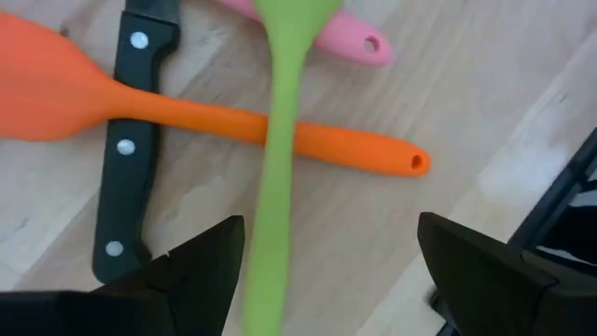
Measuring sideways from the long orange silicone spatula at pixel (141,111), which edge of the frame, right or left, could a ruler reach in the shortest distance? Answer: left
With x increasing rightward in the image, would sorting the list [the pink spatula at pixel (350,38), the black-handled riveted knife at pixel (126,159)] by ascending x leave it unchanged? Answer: no
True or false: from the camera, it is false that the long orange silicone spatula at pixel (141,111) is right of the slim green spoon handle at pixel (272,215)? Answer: true
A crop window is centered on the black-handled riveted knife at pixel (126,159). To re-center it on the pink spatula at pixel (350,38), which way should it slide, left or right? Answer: right
